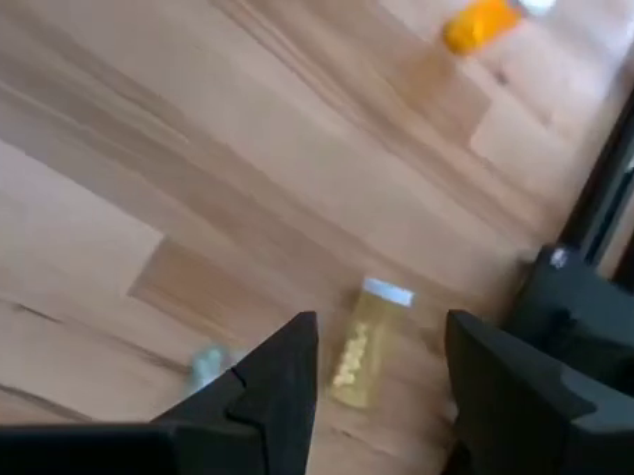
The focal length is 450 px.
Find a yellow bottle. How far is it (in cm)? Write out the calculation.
Location: (362, 343)
Edge pixels: (345, 404), (390, 283)
Apparent size = √((390 - 345)² + (404 - 283)²) = 129 px
True size ≈ 7.3 cm
Depth = focal length × true size / apparent size = 450 × 7.3 / 129 = 25.5 cm
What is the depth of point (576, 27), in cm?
29.5
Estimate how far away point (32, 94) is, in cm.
19.2
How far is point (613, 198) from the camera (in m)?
0.298
